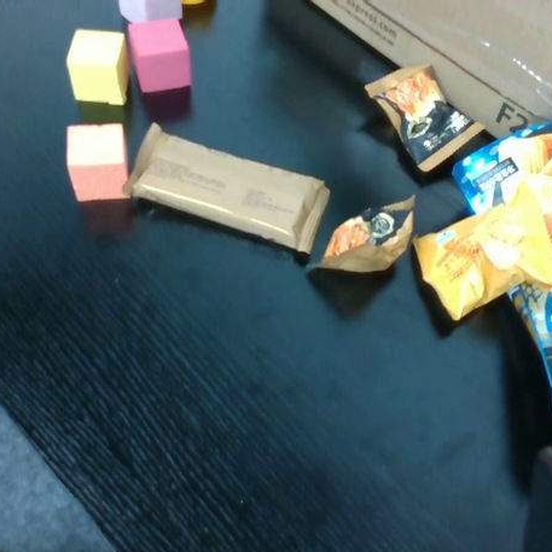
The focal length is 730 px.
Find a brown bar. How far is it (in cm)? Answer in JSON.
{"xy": [230, 190], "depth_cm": 49.7}
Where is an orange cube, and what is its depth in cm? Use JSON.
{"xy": [97, 157], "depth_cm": 48.4}
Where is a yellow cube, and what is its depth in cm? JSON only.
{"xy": [99, 62], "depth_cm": 52.6}
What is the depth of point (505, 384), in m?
0.458
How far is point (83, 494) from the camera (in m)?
0.402
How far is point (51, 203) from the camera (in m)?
0.498
